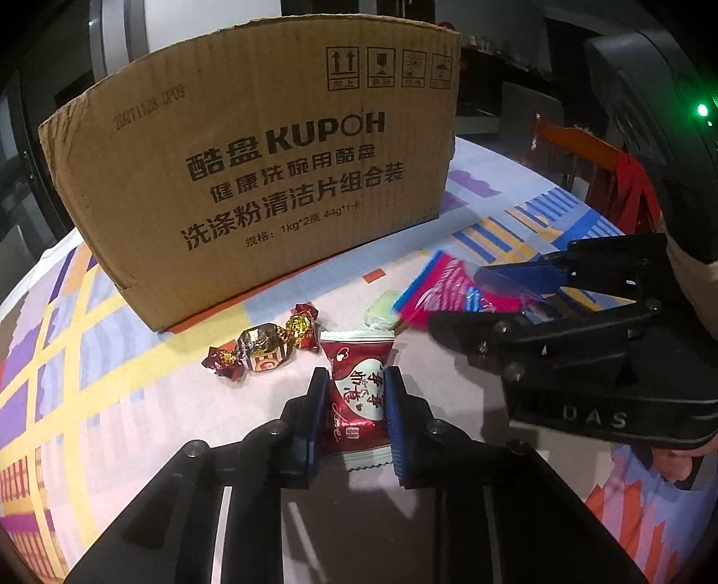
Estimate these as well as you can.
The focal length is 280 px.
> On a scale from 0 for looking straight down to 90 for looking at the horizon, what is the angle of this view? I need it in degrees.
42 degrees
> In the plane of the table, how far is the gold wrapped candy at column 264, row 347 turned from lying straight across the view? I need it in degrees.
33 degrees
